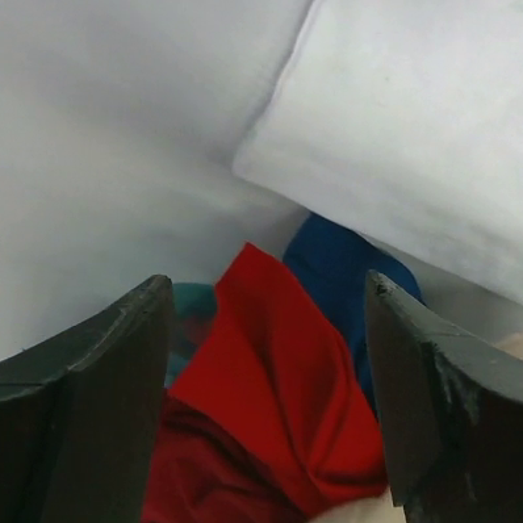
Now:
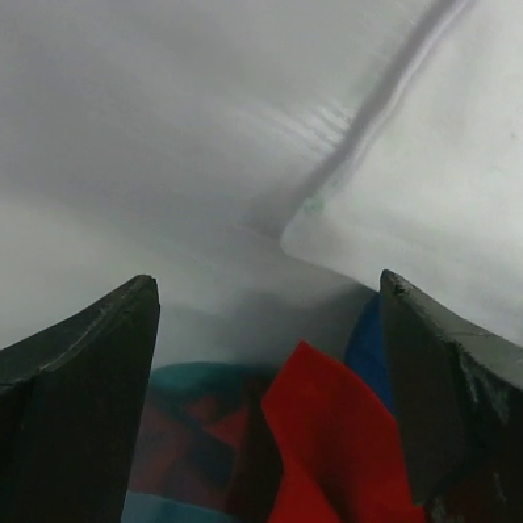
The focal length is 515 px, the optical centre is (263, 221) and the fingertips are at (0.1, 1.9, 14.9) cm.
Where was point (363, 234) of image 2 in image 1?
[291, 162]
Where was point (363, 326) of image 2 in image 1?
[301, 238]
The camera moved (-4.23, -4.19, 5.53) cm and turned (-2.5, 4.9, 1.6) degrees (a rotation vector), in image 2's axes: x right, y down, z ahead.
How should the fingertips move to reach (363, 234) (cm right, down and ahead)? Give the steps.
Same point in image 1: (291, 162)
Lens distortion: small
Corrected for the turn = (291, 162) rotated by (2.5, -4.9, -1.6) degrees = (245, 139)
Disparity in x = 245 - 363 = -118 px
Pixels from centre = 245 - 263 = -18 px
Depth = (focal length * move right - pixels from centre * move ahead) / disparity = (515 * (-4.23) - (-18) * 5.53) / (-118) = (-2178.45 - (-99.54)) / (-118) = -2078.91 / (-118) = 17.6 cm
Right of the camera = (x - centre x) * depth / focal length = (363 - 263) * 17.6 / 515 = 3.4 cm
Down from the camera = (y - centre y) * depth / focal length = (234 - 221) * 17.6 / 515 = 0.4 cm
Offset = (right, down, depth) - fingertips = (3.4, 0.4, 17.6) - (0.1, 1.9, 14.9) = (3.3, -1.5, 2.7) cm
Between the fingers? no
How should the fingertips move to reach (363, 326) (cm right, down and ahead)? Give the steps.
Same point in image 1: (301, 238)
Lens distortion: small
Corrected for the turn = (301, 238) rotated by (2.5, -4.9, -1.6) degrees = (257, 215)
Disparity in y = 215 - 326 = -111 px
Pixels from centre = 215 - 221 = -6 px
Depth = (focal length * move down - pixels from centre * move ahead) / disparity = (515 * (-4.19) - (-6) * 5.53) / (-111) = (-2157.85 - (-33.18)) / (-111) = -2124.67 / (-111) = 19.1 cm
Right of the camera = (x - centre x) * depth / focal length = (363 - 263) * 19.1 / 515 = 3.7 cm
Down from the camera = (y - centre y) * depth / focal length = (326 - 221) * 19.1 / 515 = 3.9 cm
Offset = (right, down, depth) - fingertips = (3.7, 3.9, 19.1) - (0.1, 1.9, 14.9) = (3.6, 2.0, 4.2) cm
Between the fingers? no
